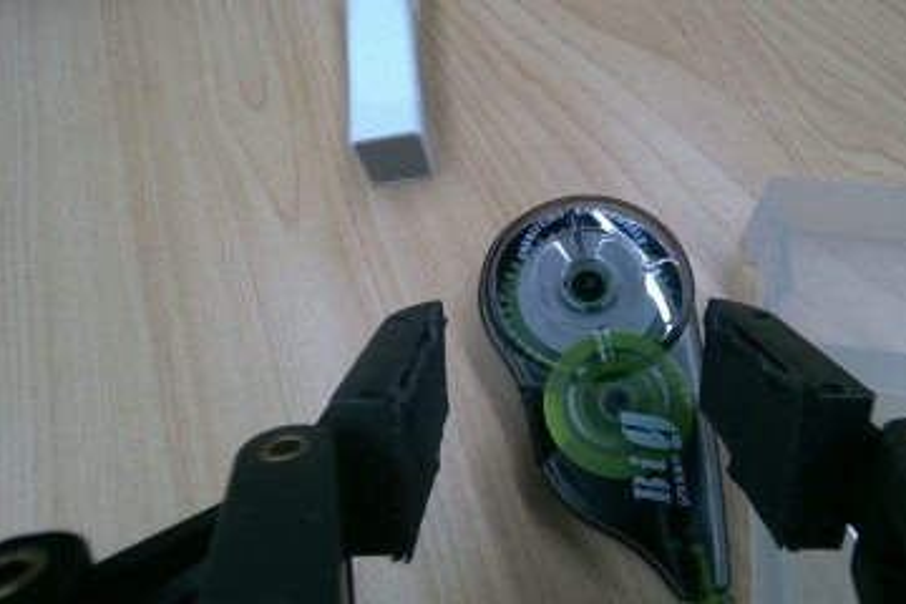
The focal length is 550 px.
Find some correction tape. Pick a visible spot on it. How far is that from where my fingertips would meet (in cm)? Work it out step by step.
Where the fingertips would meet: pixel (573, 333), depth ≈ 11.2 cm
Correction tape: pixel (587, 283), depth ≈ 12.6 cm
Forward = object depth - fingertip depth = 12.6 - 11.2 = 1.4 cm
Right of the fingertips ≈ 0.4 cm
Down from the fingertips ≈ -1.1 cm
Straight-line distance = sqrt(forward^2 + right^2 + down^2) = sqrt(1.4^2 + 0.4^2 + (-1.1)^2) = 1.8 cm
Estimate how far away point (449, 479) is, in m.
0.121
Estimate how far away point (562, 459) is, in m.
0.110
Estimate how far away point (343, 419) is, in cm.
6.9
